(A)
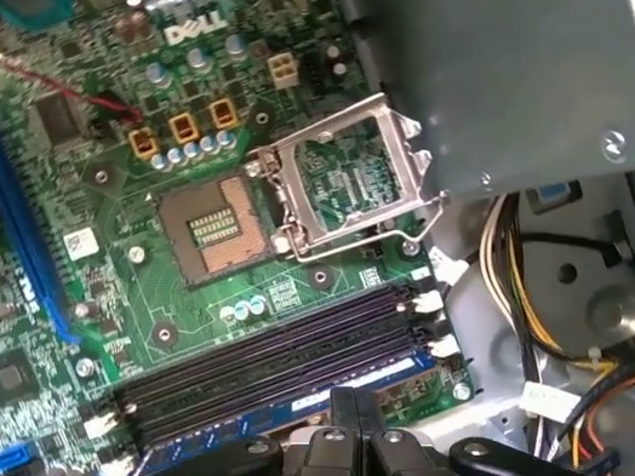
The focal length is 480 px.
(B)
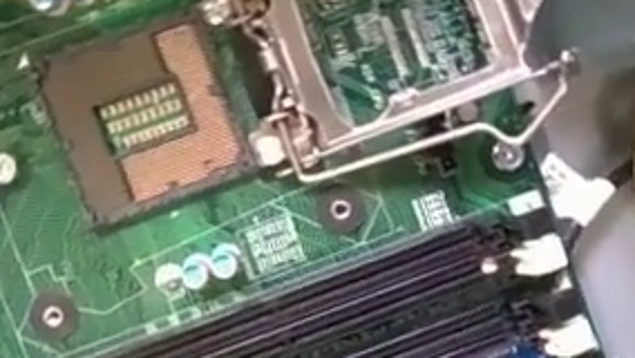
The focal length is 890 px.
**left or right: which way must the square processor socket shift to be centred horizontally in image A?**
right

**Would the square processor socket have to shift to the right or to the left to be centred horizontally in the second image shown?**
right

